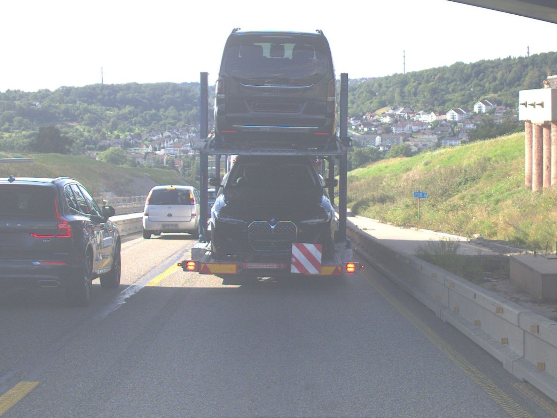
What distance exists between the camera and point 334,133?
57.0 feet

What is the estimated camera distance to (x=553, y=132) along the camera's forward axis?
48316 mm

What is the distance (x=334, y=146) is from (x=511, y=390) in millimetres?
9020

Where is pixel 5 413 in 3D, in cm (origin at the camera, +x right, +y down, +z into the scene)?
(-182, 135, 795)

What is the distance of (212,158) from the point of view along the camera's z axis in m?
20.3

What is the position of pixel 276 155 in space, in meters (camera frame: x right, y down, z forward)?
(-0.03, -0.78, 17.65)

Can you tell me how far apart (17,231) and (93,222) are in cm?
137

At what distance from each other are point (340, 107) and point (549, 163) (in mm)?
32913

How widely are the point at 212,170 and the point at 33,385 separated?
37.5 ft

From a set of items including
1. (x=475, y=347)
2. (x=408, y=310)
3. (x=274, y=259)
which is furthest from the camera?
(x=274, y=259)

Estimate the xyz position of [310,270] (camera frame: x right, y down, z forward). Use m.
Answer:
(0.44, 0.85, 16.64)

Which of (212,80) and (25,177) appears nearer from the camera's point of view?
(25,177)

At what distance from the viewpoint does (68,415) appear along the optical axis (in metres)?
7.94

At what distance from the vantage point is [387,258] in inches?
880

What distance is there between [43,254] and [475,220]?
30822mm

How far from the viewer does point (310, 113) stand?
1736cm

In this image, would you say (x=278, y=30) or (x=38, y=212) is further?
(x=278, y=30)

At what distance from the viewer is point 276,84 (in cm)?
1722

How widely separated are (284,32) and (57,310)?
5.49m

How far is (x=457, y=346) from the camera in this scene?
1140 cm

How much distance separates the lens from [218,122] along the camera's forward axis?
67.3ft

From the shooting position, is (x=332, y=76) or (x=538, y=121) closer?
(x=332, y=76)

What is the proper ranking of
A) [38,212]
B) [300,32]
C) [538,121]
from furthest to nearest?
[538,121] → [300,32] → [38,212]
